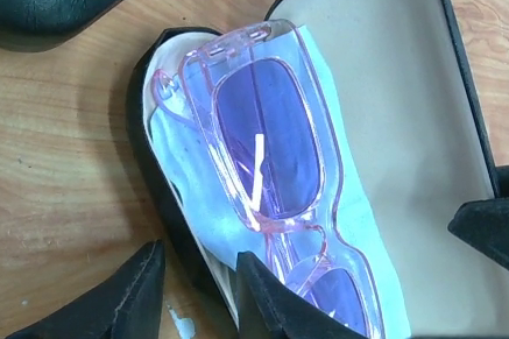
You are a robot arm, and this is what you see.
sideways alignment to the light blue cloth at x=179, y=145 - Left 5 millimeters.
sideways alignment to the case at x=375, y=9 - Right 59 millimeters.
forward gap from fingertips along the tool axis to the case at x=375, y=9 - 66 millimeters.
